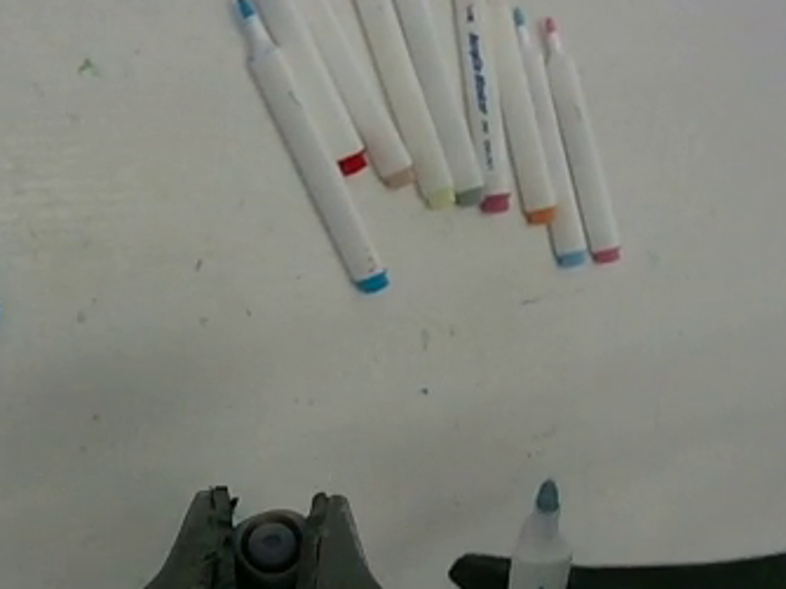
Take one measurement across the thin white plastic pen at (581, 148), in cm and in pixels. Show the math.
Real size ~ 11.1 cm
Edge pixels: (549, 19), (609, 260)
Apparent size = sqrt((609 - 549)**2 + (260 - 19)**2) = 248 px
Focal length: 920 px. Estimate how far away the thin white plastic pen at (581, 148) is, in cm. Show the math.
Distance from the camera = focal length * real size / apparent size = 920 * 11.1 / 248 = 41.2 cm
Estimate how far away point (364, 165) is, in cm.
33.5
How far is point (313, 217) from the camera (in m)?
0.330
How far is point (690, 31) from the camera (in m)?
0.471
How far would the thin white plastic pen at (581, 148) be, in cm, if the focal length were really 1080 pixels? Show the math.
Distance from the camera = focal length * real size / apparent size = 1080 * 11.1 / 248 = 48.3 cm
